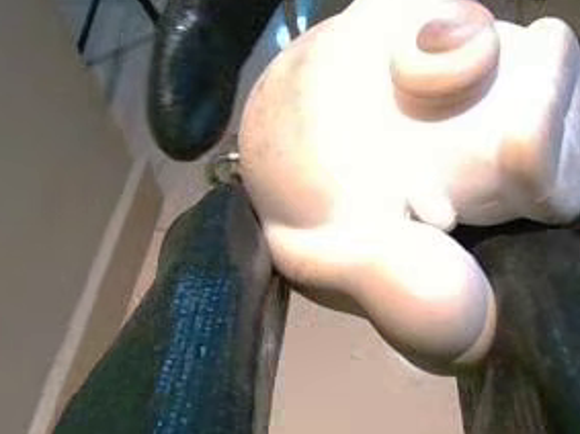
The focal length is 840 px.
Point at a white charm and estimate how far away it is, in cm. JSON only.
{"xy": [408, 134], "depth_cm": 8.4}
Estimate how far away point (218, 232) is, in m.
0.09
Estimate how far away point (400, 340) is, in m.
0.08
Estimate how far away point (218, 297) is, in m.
0.08
